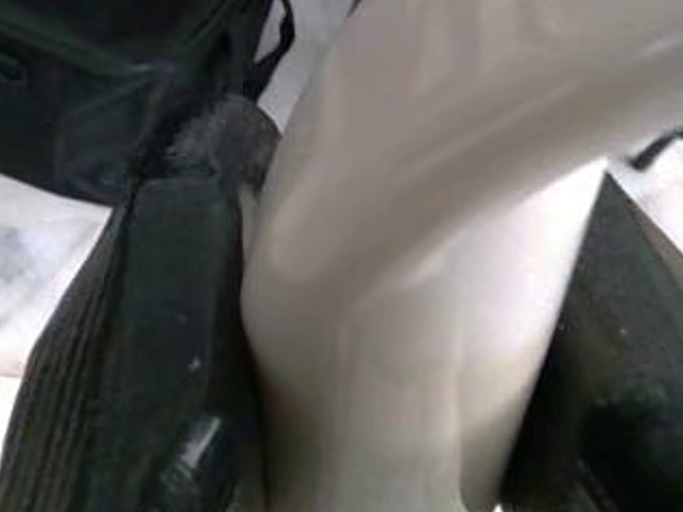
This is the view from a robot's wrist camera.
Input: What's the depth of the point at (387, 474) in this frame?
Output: 2.6 in
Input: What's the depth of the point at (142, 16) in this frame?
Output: 30.7 in
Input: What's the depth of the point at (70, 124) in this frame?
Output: 32.2 in
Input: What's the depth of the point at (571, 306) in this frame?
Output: 2.6 in
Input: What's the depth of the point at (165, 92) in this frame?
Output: 31.3 in
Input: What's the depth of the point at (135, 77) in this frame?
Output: 29.7 in
